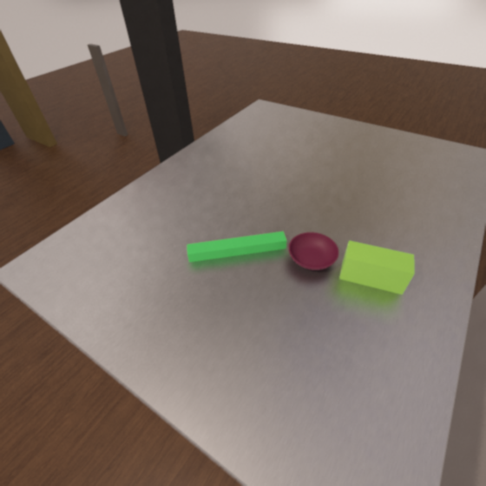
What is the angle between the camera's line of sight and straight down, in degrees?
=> Approx. 44 deg.
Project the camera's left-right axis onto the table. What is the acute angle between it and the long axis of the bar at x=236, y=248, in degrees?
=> Approx. 9 deg.
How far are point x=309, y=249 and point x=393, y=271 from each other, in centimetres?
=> Approx. 17.6 centimeters.
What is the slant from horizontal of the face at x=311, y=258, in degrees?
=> Approx. 0 deg.
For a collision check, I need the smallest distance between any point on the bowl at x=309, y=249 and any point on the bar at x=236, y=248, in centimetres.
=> Approx. 0.9 centimeters.
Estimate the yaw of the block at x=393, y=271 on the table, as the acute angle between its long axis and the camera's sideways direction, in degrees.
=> Approx. 20 deg.
